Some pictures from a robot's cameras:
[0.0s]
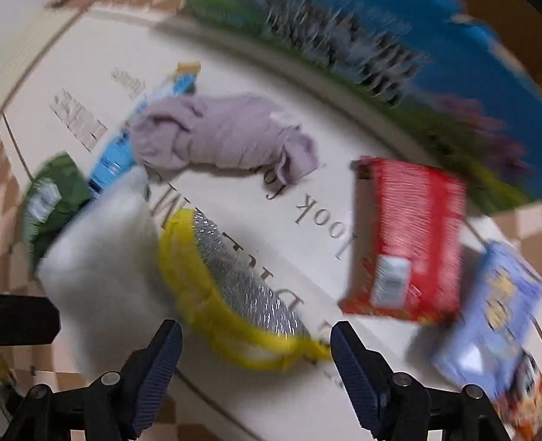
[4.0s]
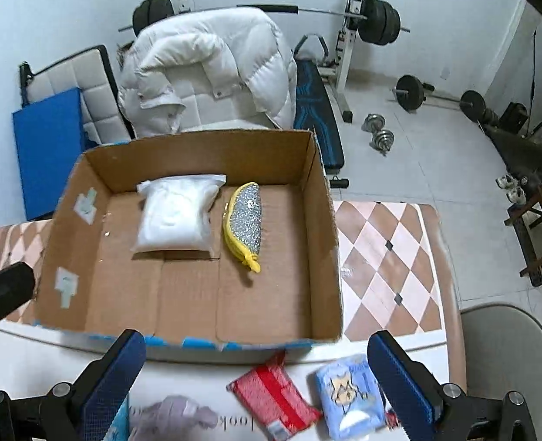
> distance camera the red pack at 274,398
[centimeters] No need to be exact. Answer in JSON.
{"value_cm": 26}
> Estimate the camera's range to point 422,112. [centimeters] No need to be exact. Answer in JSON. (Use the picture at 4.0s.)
{"value_cm": 184}
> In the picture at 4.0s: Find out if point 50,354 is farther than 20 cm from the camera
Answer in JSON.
{"value": true}
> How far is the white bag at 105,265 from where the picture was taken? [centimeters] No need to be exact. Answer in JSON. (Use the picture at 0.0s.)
{"value_cm": 14}
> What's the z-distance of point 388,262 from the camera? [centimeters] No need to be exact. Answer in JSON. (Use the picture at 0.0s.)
{"value_cm": 16}
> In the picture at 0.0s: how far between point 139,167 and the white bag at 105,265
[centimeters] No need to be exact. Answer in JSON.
{"value_cm": 9}
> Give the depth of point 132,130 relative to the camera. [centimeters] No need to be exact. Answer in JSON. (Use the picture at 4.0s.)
{"value_cm": 91}
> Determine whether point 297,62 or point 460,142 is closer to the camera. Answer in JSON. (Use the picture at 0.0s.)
{"value": "point 460,142"}
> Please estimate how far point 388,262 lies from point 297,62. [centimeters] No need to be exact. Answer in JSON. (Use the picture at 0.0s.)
{"value_cm": 17}
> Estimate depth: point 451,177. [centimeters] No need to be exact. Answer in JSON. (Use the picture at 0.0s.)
{"value_cm": 16}
